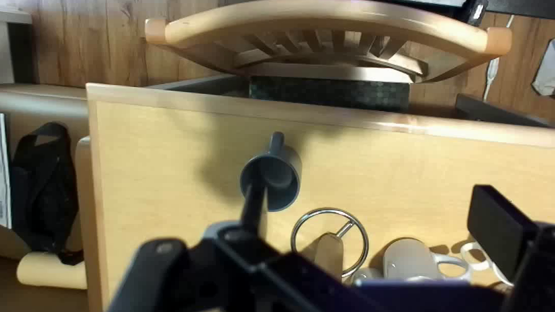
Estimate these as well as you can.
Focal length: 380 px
Q1. How far apart are the surface at column 241, row 249 and the surface at column 346, row 186 in real space, point to point (cm)?
A1. 53 centimeters.

Q2. How much deeper does the worktop at column 385, row 170 sit in the image than the surface at column 496, row 218 (cm)?
A2. 47 centimeters.

Q3. How do the dark mug at column 279, row 175 and the surface at column 81, row 260 compare, which is closer to the camera?
A3. The dark mug at column 279, row 175.

Q4. Now find how far the worktop at column 385, row 170 is from the dark mug at column 279, row 175. I need it in cm.
A4. 18 centimeters.

Q5. how far away is the surface at column 251, row 221 from the camera in this shot
I need it in cm.
A5. 13 centimeters.

Q6. Distance of the surface at column 352, row 303 relative to the surface at column 251, row 221 (cm)?
A6. 5 centimeters.

